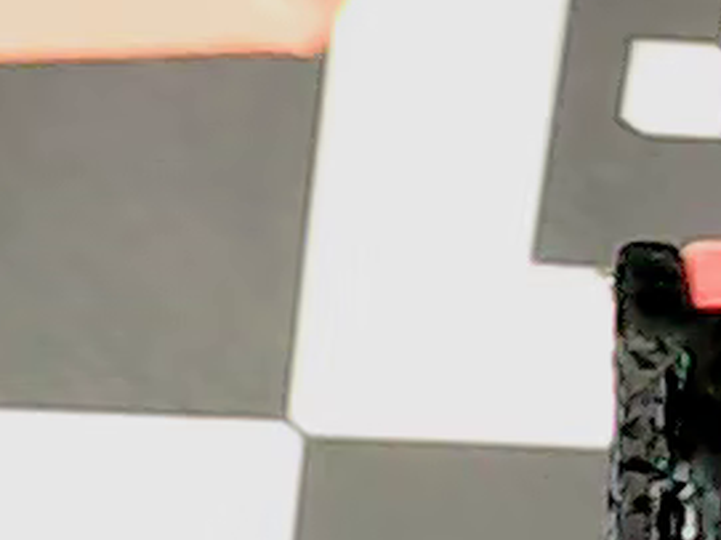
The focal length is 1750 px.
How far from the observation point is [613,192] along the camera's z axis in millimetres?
91

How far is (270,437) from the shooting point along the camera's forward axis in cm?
9.8

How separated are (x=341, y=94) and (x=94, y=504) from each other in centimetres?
2.8

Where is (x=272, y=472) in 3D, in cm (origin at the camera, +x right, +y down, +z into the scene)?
(-0.5, 1.1, 9.9)

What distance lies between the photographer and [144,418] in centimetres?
9.7

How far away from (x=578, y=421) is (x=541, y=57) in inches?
0.85

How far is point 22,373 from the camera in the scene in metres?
0.096

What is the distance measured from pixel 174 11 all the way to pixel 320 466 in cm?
3.2

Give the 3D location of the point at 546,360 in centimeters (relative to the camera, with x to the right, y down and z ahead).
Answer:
(1.0, 0.5, 9.6)

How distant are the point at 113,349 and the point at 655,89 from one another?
1.26 inches

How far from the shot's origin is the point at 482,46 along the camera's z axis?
3.46 inches

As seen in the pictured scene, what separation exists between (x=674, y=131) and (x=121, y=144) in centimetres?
2.8

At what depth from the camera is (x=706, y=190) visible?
9.1 centimetres

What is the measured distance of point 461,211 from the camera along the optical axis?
0.092 m

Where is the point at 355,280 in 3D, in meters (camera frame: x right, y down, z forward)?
(0.000, 0.001, 0.094)

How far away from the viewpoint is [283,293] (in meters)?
0.094

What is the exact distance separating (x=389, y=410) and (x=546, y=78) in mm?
21

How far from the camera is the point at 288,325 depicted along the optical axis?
9.5 centimetres
